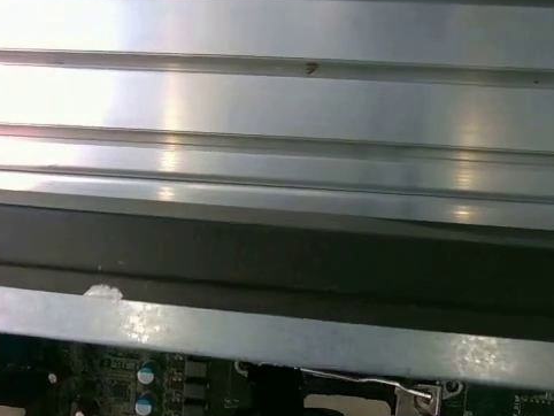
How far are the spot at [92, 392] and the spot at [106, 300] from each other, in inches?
7.2 inches.

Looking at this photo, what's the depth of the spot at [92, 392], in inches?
8.4 inches.

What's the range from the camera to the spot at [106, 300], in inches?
2.4 inches.

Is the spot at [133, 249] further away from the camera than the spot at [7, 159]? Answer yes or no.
No.

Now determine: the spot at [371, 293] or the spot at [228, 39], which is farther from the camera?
The spot at [228, 39].

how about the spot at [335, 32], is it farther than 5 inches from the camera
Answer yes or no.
Yes.

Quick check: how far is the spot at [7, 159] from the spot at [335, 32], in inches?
7.3 inches.

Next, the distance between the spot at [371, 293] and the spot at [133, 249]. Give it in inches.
1.3 inches.

